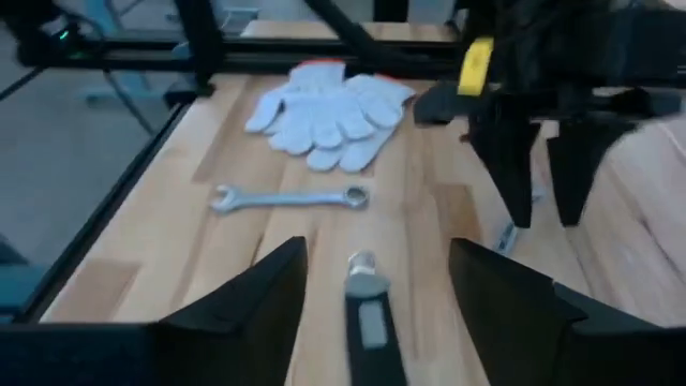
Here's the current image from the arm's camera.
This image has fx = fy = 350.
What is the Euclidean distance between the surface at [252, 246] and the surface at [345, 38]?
Approximately 28.0 centimetres
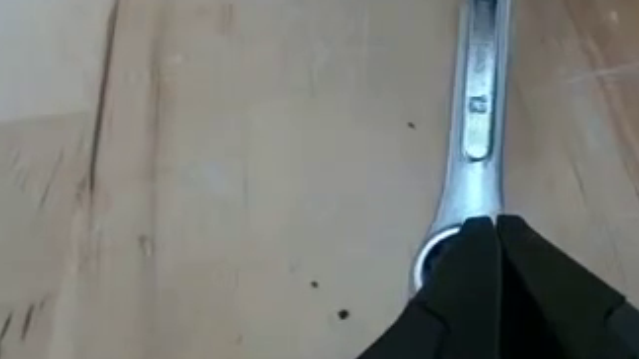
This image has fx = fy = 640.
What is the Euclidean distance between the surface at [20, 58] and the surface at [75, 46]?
Approximately 1.1 centimetres
